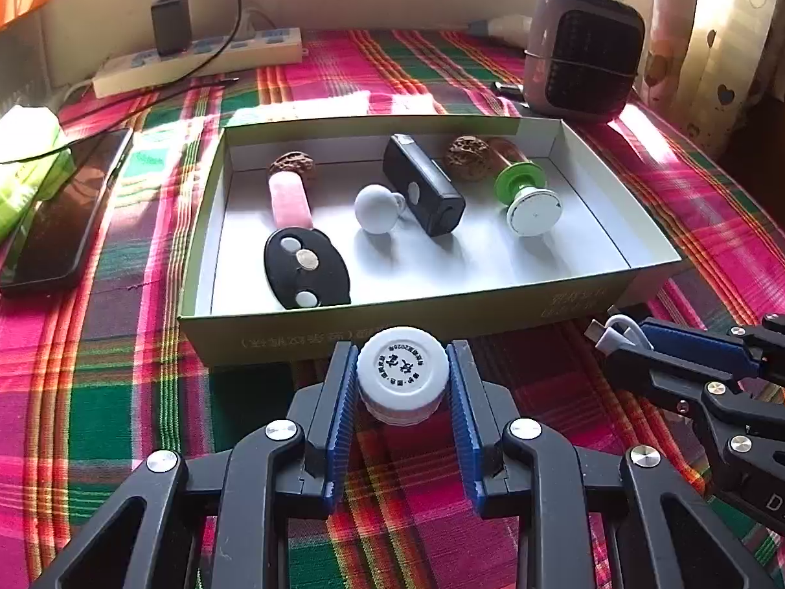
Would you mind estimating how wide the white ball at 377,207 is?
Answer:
2.4 centimetres
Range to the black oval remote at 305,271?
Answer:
16.8 centimetres
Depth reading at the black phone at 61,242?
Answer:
18.1 centimetres
